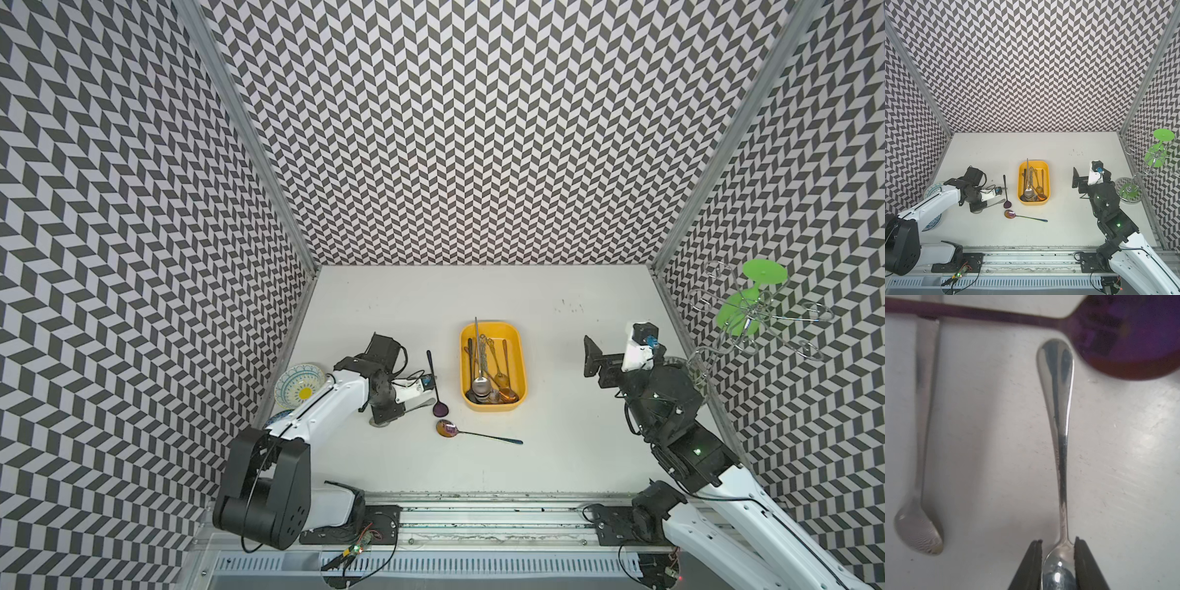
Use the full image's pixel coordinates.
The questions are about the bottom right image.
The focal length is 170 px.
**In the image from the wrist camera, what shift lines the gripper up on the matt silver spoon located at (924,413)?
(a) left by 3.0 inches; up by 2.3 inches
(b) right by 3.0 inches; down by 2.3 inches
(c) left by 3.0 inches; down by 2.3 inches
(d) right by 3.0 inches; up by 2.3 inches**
a

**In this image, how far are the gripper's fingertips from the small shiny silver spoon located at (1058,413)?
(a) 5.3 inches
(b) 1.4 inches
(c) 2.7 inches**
c

